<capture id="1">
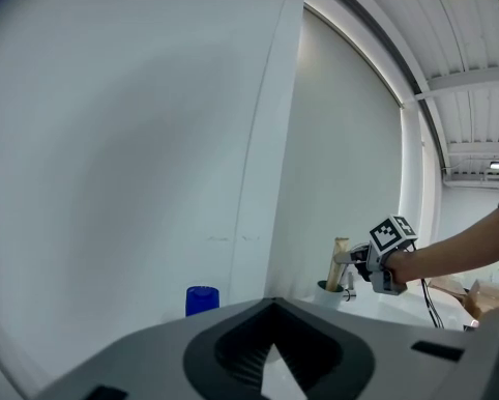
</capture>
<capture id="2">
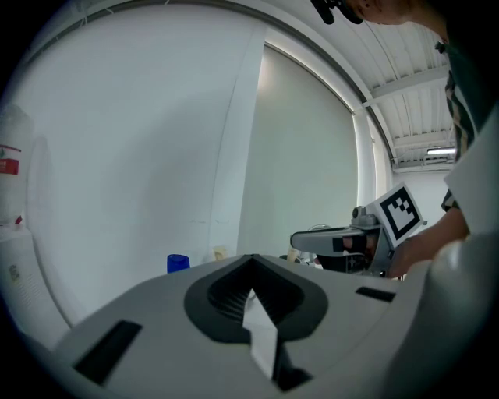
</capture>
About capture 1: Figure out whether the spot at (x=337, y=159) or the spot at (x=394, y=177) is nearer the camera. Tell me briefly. Looks like the spot at (x=337, y=159).
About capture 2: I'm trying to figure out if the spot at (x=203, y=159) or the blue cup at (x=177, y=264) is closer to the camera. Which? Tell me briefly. Closer: the blue cup at (x=177, y=264)
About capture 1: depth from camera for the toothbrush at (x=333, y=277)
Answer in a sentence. Its depth is about 36.0 cm.
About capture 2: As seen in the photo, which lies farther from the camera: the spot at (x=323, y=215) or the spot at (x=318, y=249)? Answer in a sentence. That would be the spot at (x=323, y=215).
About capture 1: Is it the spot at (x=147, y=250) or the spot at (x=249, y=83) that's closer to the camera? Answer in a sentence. The spot at (x=147, y=250) is nearer the lens.
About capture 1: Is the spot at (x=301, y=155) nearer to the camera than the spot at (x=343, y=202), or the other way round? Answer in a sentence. The spot at (x=301, y=155) is the nearer one.
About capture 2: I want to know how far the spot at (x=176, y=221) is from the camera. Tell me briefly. About 30.2 cm from the camera.
